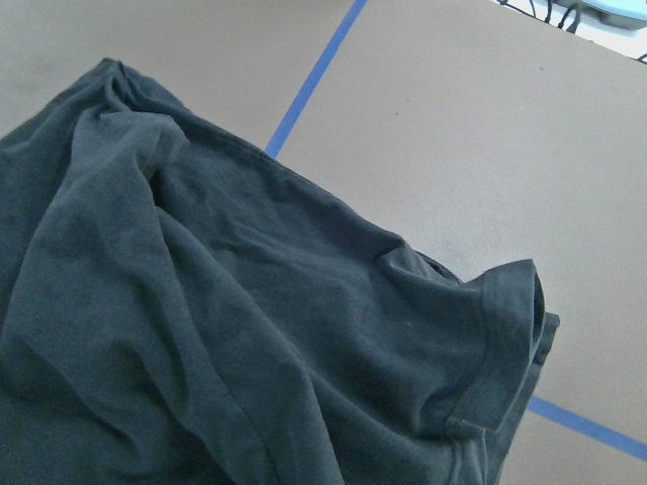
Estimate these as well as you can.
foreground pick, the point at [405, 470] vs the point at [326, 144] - the point at [405, 470]
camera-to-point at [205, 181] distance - 30.3 cm
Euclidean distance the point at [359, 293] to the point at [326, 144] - 13.1 cm
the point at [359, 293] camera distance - 27.2 cm
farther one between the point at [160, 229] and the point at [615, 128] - the point at [615, 128]
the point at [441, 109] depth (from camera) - 39.5 cm
